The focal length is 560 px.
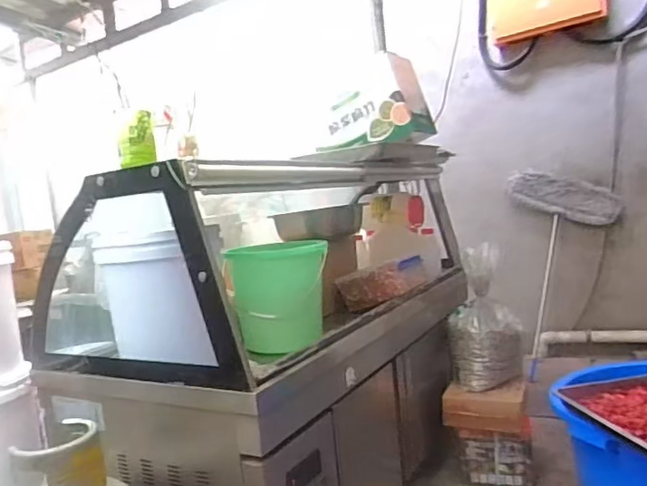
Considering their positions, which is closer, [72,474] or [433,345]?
[72,474]

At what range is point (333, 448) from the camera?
150.0 cm

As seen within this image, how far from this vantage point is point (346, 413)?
1782 mm

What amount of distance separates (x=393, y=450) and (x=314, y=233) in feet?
2.88

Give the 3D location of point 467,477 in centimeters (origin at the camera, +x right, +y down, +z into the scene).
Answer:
(58.0, 96.2, 226.3)

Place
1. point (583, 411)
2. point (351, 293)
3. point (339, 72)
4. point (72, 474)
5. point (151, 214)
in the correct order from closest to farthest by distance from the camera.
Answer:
point (72, 474)
point (583, 411)
point (351, 293)
point (151, 214)
point (339, 72)

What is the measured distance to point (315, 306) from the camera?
1637mm

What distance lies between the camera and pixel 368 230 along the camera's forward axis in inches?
114.89

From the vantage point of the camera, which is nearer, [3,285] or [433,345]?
[3,285]

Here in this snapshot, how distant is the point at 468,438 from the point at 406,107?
1.44 m

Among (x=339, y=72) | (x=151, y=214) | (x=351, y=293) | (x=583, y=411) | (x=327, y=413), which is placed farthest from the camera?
(x=339, y=72)

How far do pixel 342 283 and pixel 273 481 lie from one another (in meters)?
1.03

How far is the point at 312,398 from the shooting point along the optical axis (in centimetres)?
138.3

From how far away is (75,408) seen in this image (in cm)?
150.9

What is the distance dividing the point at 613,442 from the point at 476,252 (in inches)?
46.04

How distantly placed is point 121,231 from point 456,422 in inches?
65.08

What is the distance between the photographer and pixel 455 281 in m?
2.74

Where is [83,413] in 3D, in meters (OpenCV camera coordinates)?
(-0.681, 0.486, 1.492)

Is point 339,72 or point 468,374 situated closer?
point 468,374

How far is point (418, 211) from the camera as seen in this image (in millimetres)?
2774

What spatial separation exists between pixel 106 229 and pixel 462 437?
70.35 inches

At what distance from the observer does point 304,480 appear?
135.1 centimetres

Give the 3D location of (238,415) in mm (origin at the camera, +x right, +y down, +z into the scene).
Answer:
(-198, 402, 1248)
